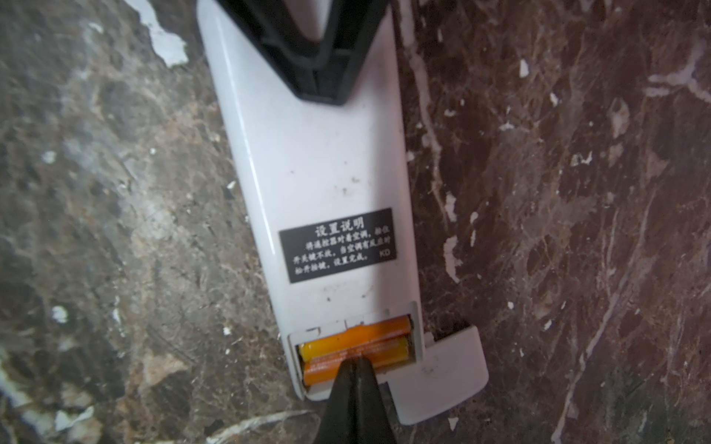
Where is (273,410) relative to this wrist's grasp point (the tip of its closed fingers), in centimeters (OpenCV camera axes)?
(-3.3, 2.3, 1.4)

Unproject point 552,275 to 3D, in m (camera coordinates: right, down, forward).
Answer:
(0.103, 0.021, 0.128)

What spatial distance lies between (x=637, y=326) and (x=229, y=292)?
228 mm

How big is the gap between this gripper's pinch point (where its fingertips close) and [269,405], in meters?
0.043

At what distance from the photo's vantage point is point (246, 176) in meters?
0.074

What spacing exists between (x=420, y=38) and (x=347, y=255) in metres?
0.080

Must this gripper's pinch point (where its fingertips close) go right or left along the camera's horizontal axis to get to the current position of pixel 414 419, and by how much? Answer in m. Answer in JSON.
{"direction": "right", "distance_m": 0.031}

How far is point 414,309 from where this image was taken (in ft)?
0.303

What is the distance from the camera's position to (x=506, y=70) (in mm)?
102

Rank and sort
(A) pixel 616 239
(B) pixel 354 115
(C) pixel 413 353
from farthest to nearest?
(A) pixel 616 239
(C) pixel 413 353
(B) pixel 354 115

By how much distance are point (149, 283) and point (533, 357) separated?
184mm

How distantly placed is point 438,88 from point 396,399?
0.415ft

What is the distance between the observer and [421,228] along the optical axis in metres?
0.107

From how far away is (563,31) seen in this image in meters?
0.104

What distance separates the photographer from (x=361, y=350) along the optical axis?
0.302ft

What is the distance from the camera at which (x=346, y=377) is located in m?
0.079

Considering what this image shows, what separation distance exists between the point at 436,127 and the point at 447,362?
10.0 cm

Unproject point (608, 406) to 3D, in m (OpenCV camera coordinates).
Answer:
(0.165, 0.105, 0.159)

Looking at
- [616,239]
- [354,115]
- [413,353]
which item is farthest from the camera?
[616,239]

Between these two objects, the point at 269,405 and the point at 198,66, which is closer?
the point at 198,66

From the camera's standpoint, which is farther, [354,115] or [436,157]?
[436,157]

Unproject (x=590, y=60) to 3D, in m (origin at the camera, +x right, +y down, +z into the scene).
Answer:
(0.104, -0.070, 0.109)

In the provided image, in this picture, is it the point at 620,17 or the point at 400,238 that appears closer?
the point at 400,238

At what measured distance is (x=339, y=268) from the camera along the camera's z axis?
0.082m

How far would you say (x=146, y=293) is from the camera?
8.9 cm

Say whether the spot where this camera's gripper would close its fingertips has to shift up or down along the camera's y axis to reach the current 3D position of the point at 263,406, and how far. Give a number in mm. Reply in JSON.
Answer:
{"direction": "down", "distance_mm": 20}

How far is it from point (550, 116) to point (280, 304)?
13.4cm
